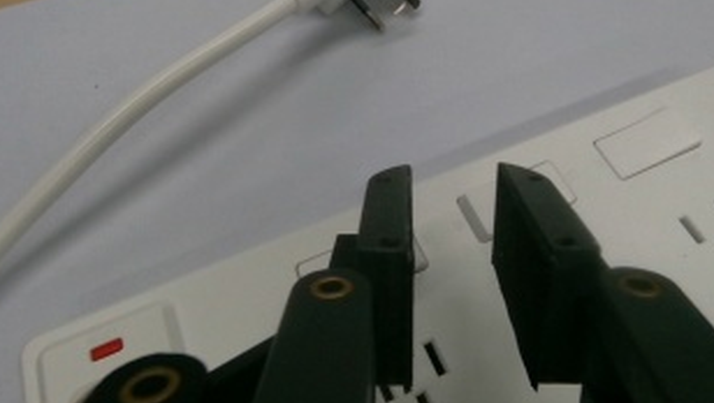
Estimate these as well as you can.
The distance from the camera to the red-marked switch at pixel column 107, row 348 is 11.6 centimetres.
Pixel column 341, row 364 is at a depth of 5.8 centimetres.
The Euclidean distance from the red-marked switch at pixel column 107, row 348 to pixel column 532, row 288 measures 9.2 centimetres.
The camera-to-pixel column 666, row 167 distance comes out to 13.2 centimetres.
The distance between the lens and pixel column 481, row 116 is 17.3 centimetres.
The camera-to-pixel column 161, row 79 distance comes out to 14.9 centimetres.
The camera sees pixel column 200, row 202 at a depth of 16.3 centimetres.
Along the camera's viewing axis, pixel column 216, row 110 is 17.9 centimetres out.
